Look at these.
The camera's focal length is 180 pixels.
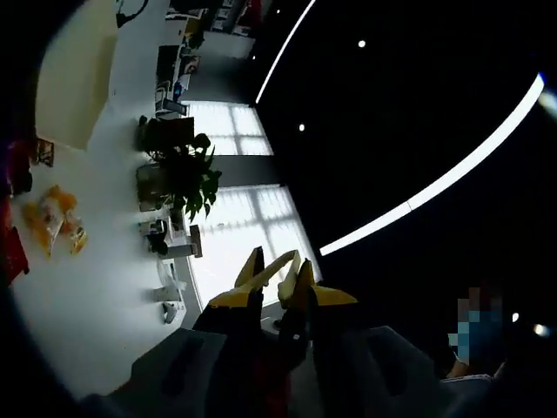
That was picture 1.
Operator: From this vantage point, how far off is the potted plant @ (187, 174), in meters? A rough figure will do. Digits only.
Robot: 0.6
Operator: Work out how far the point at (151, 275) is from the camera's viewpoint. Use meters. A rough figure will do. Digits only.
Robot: 0.5
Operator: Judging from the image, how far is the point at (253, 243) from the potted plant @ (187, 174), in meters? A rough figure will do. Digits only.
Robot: 1.9
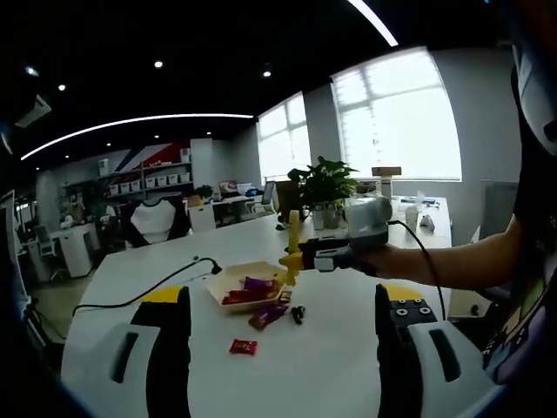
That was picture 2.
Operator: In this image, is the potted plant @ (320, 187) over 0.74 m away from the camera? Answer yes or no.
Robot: Yes.
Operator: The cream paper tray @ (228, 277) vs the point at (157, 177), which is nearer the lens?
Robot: cream paper tray @ (228, 277)
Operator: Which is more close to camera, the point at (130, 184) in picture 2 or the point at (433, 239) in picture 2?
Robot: point at (433, 239) in picture 2
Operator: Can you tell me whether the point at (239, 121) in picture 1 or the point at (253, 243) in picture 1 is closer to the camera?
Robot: point at (253, 243) in picture 1
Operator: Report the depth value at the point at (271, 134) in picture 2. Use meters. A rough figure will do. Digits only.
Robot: 3.7
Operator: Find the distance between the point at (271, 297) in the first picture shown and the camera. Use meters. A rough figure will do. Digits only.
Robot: 2.2
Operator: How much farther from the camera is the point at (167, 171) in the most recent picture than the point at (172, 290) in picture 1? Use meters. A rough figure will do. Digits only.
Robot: 3.5
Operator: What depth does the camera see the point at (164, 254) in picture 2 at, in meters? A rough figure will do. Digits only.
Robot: 0.7
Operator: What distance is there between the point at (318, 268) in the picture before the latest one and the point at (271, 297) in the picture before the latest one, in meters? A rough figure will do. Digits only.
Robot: 0.9
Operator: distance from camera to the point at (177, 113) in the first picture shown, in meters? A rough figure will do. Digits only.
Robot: 1.9
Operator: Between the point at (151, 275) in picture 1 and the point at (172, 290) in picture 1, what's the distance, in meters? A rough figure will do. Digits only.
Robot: 0.1
